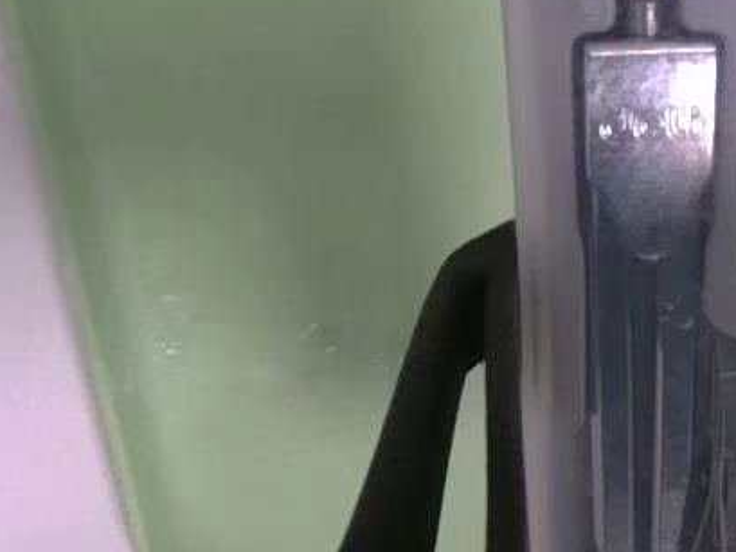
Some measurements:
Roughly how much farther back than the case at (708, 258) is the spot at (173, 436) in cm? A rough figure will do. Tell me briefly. Approximately 11 centimetres.
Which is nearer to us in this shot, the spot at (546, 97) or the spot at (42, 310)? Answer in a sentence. That would be the spot at (546, 97).
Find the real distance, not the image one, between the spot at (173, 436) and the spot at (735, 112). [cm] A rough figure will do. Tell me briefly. Around 15 centimetres, point to point.
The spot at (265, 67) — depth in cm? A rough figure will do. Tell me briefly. Close to 22 centimetres.
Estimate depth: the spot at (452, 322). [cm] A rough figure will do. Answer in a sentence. That's 13 centimetres.
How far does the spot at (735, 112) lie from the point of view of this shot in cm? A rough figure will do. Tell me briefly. Maybe 12 centimetres.
